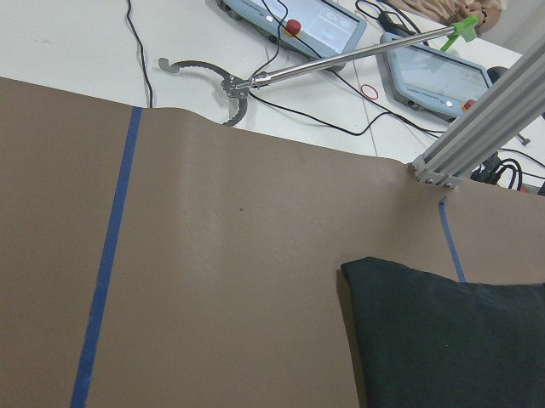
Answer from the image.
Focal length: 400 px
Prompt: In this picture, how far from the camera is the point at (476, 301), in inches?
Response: ~18.1 in

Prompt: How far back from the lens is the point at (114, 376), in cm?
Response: ~29.7 cm

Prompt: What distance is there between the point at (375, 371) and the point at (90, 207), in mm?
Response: ~302 mm

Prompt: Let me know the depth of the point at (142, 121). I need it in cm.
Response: ~43.6 cm

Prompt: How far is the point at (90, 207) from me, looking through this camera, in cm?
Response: ~36.2 cm

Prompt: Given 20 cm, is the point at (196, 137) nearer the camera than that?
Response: No

